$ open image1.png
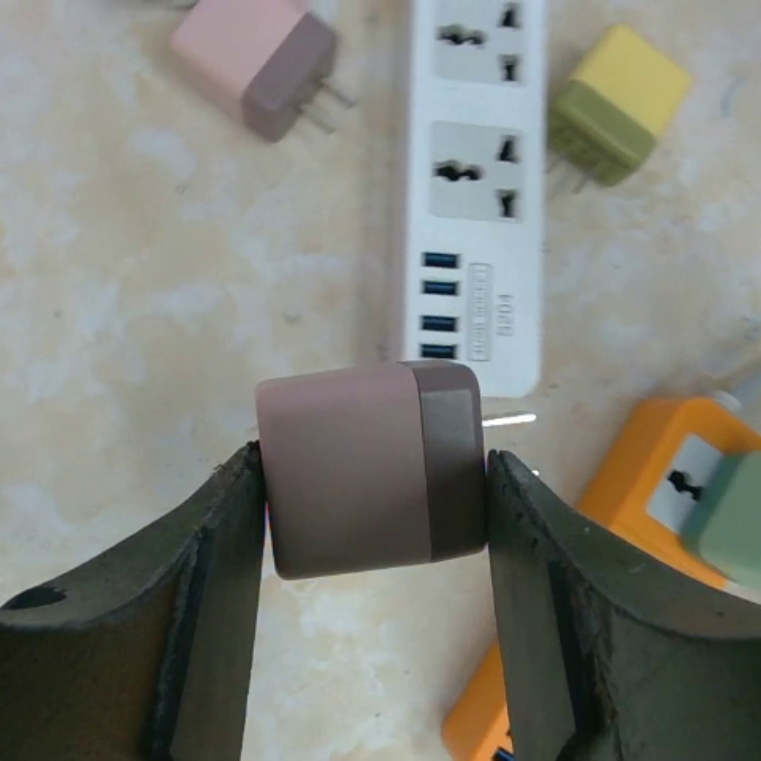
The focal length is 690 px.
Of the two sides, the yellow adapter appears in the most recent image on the right.
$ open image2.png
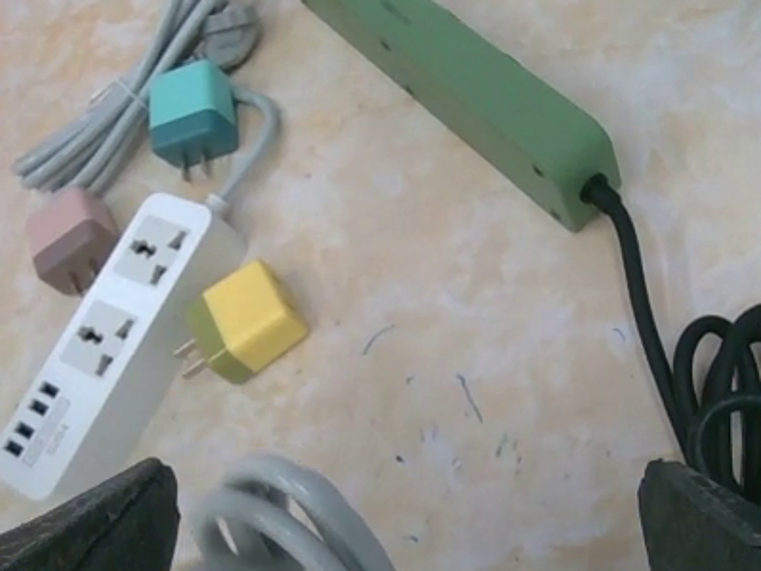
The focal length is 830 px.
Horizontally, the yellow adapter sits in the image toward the left.
